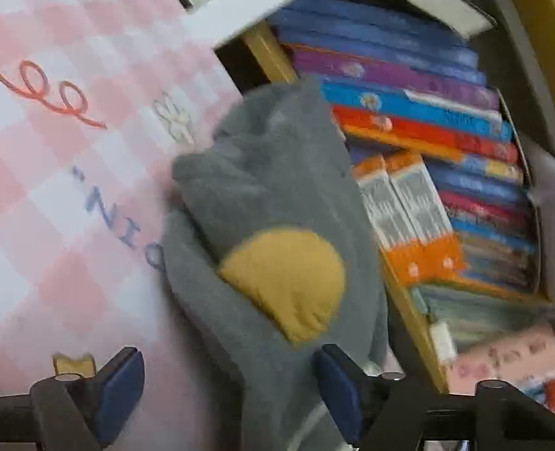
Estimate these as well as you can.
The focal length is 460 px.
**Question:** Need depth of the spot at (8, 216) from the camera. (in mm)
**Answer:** 135

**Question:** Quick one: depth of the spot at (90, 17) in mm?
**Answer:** 233

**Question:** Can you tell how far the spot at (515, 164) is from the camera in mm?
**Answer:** 500

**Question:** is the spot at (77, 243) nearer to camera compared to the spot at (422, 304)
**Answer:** Yes.

